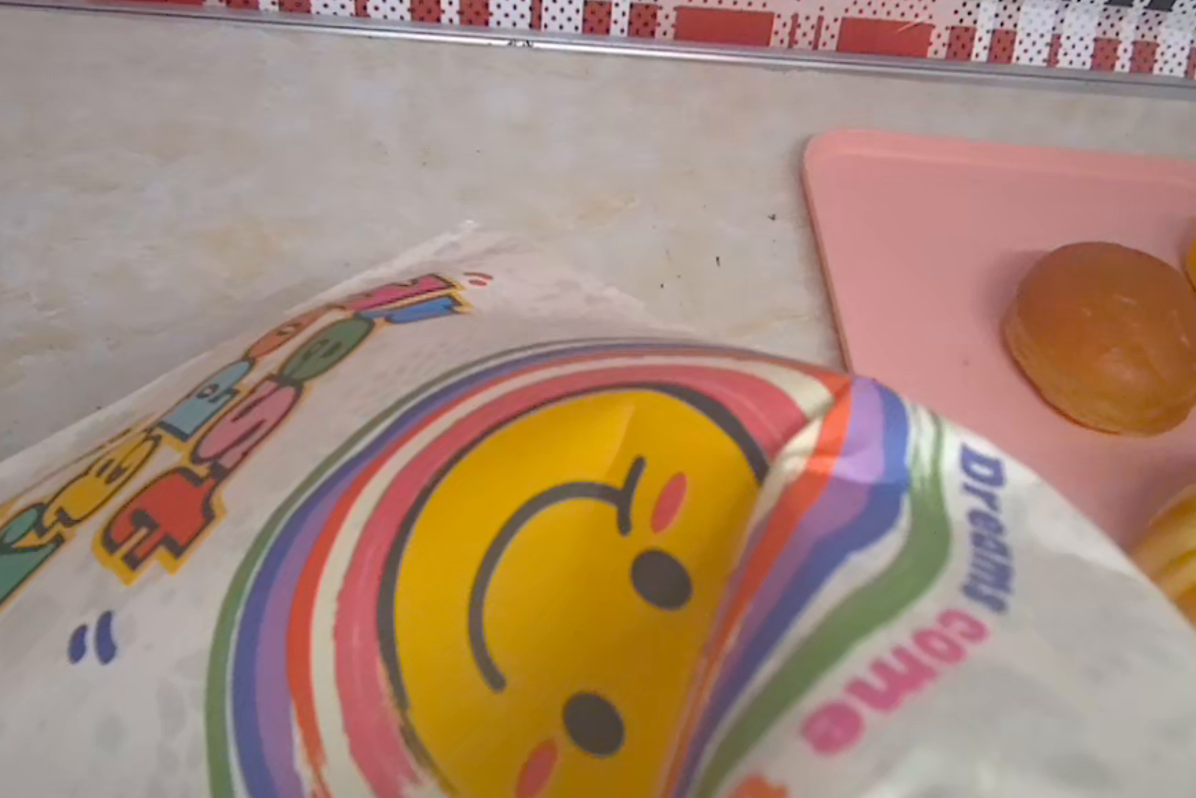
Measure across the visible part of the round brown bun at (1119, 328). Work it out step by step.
Real span ≈ 8.4 cm
Edge pixels: (1061, 416), (1165, 260)
Span in pixels = √((1165 − 1061)² + (416 − 260)²) = 187 px
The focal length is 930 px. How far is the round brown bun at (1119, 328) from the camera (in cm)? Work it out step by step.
Distance from the camera = focal length × real span ÷ span in pixels = 930 × 8.4 ÷ 187 = 41.8 cm
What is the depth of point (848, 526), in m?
0.10
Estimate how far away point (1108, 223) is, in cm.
52.4
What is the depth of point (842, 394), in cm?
12.7
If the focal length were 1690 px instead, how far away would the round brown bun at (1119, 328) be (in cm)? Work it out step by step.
Distance from the camera = focal length × real span ÷ span in pixels = 1690 × 8.4 ÷ 187 = 75.9 cm
